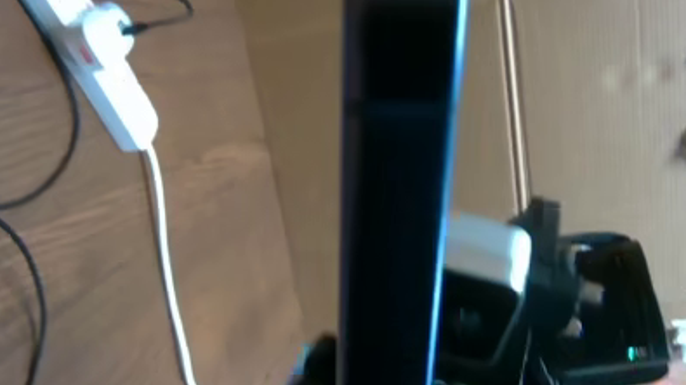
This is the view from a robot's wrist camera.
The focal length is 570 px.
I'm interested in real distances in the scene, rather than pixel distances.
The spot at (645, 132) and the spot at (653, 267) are 235 millimeters apart.
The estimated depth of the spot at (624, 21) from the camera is 866 millimeters.
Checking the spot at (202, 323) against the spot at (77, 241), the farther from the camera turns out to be the spot at (202, 323).
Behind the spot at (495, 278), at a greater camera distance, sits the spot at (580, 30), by 722 millimeters.
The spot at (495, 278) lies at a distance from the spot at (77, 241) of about 479 millimeters.
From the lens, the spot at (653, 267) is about 947 millimeters away.
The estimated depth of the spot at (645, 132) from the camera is 897 millimeters.
